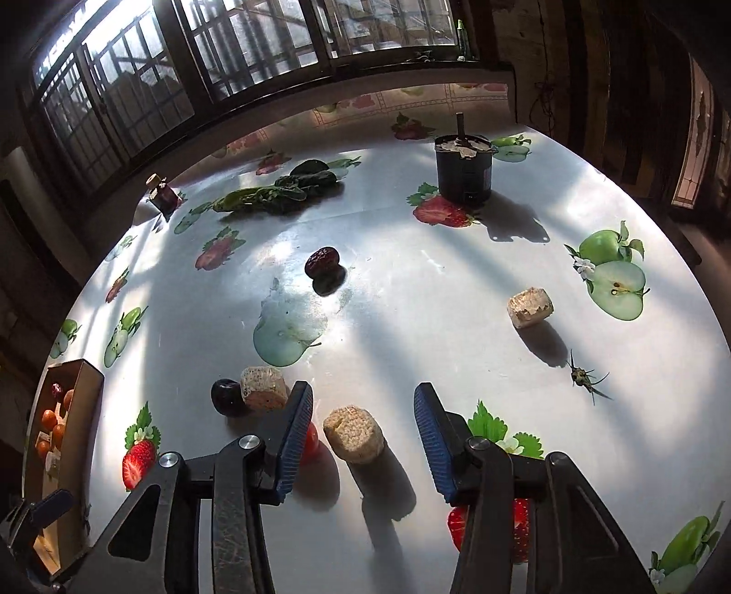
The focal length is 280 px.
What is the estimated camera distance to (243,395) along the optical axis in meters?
0.155

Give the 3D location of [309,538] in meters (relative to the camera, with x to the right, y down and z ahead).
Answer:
(-0.028, 0.121, 0.115)

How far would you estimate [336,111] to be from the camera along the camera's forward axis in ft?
1.389

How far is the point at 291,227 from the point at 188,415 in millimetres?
219

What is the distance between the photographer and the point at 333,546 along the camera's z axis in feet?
0.363

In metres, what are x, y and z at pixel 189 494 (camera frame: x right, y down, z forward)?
(-0.051, 0.053, 0.059)

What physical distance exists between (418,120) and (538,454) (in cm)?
52.3

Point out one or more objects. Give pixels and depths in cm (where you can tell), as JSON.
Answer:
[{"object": "red tomato", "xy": [312, 441]}, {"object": "beige cork-like cylinder", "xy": [354, 433], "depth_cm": 12.0}]

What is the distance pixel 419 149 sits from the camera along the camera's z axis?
0.365 metres

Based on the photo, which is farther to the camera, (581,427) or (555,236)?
(555,236)

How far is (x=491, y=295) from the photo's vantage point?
0.604 feet

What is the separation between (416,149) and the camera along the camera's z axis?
1.198 feet

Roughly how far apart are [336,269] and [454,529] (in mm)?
207

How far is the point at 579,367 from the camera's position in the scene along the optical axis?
13.5cm

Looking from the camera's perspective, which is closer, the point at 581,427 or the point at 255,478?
the point at 255,478

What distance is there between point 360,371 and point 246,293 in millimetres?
138

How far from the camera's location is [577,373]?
132mm

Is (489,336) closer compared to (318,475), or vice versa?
(318,475)
